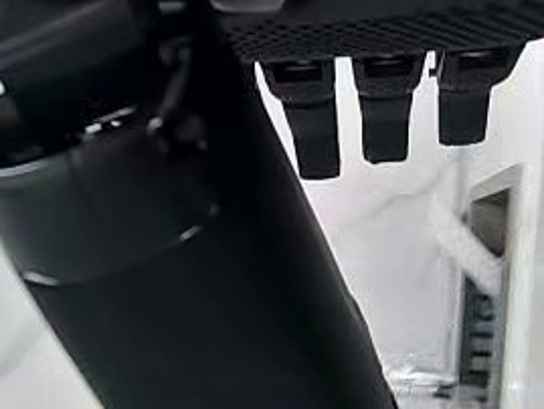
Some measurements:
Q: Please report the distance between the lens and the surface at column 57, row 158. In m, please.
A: 0.056 meters
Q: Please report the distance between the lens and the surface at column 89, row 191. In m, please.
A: 0.056 meters
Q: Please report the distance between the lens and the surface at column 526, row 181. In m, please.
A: 0.447 meters
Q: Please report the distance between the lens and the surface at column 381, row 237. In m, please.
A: 0.992 meters
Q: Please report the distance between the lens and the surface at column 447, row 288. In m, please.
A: 0.961 meters
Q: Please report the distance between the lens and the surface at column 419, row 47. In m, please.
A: 0.080 meters
